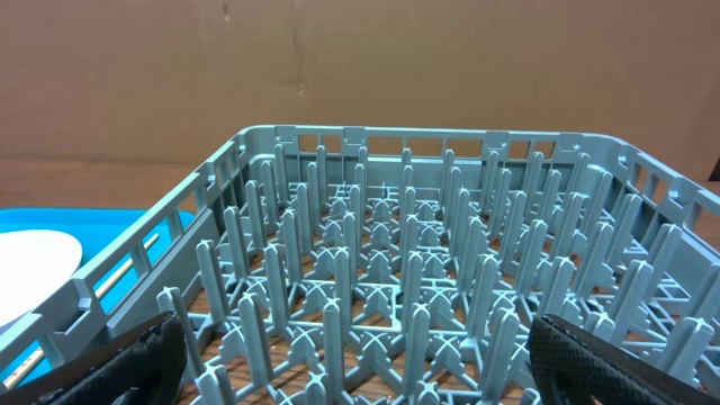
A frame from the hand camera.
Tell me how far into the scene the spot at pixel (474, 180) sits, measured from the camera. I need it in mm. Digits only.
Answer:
471
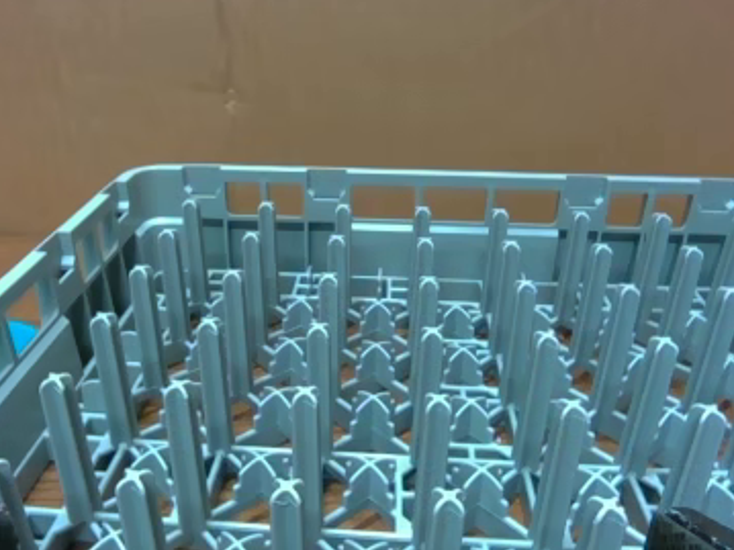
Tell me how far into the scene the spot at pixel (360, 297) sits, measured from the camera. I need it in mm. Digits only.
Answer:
489
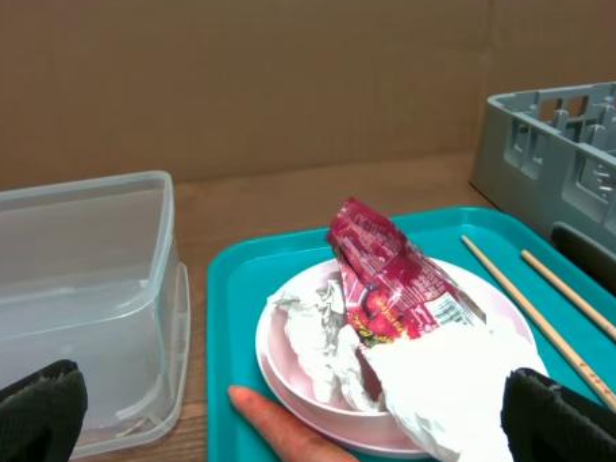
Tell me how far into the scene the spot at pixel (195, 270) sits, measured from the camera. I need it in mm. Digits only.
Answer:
425
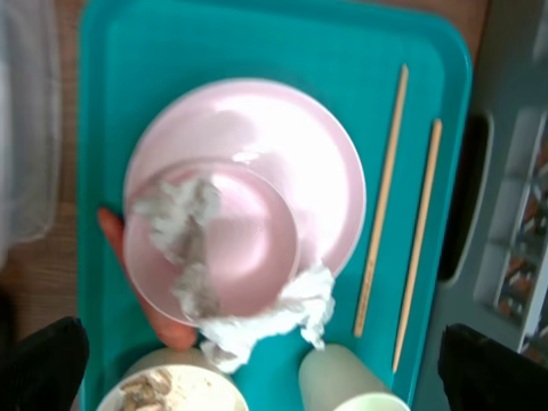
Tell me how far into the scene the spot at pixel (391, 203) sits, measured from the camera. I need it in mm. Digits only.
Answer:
330
